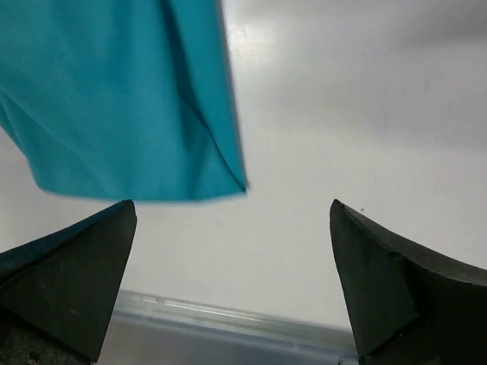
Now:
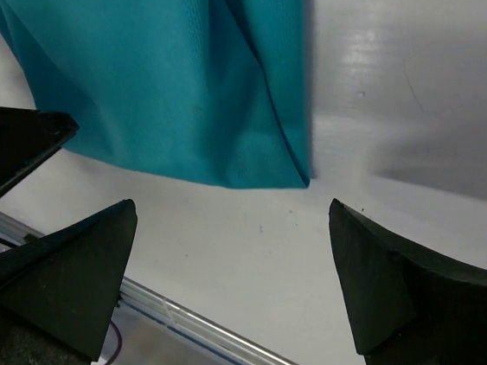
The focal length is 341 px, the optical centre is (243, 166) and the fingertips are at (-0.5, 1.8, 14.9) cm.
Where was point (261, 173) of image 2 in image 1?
[216, 189]
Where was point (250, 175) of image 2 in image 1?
[209, 191]
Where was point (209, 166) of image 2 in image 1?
[184, 188]
